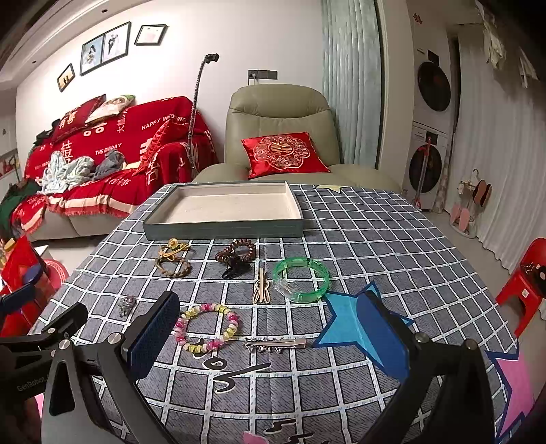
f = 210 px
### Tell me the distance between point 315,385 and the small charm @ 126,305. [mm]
245 mm or so.

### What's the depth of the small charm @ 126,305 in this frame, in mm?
It's 222 mm away.

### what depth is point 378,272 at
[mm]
282 mm or so.

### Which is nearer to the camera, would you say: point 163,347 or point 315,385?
Point 315,385 is the nearer one.

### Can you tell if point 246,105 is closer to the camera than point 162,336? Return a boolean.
False

